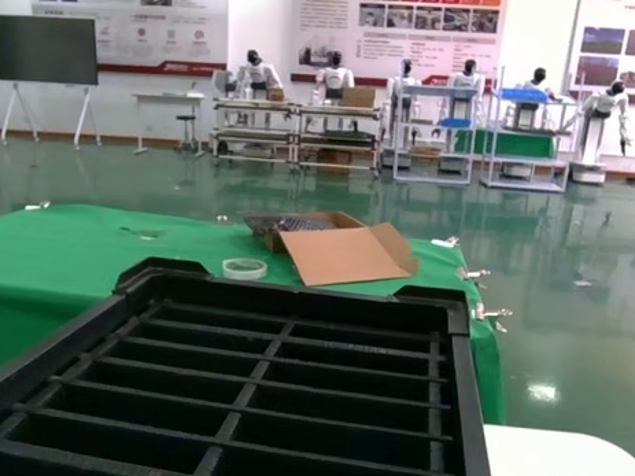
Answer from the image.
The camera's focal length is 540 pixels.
Input: What's the distance to the point at <357, 150> from the camera position? Report lengths in metres.
Output: 6.01
Input: What's the distance to the point at <243, 36> from the camera position? Report lengths in metres.
Output: 6.72
Input: What's the distance to the tape roll at <246, 268> from the camera position? Report lengths in metres.
Output: 1.09
